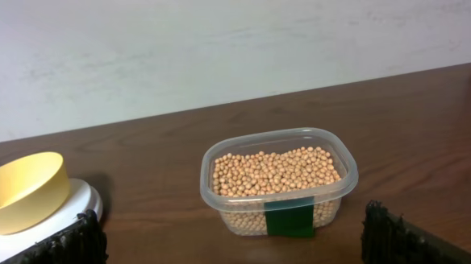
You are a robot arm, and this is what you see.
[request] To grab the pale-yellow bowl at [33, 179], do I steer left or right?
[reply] left
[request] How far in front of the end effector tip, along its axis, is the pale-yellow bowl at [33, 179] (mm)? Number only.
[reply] 241
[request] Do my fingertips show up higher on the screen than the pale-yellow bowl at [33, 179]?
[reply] no
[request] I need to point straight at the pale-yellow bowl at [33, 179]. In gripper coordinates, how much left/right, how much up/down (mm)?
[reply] 278 to the left; 130 down
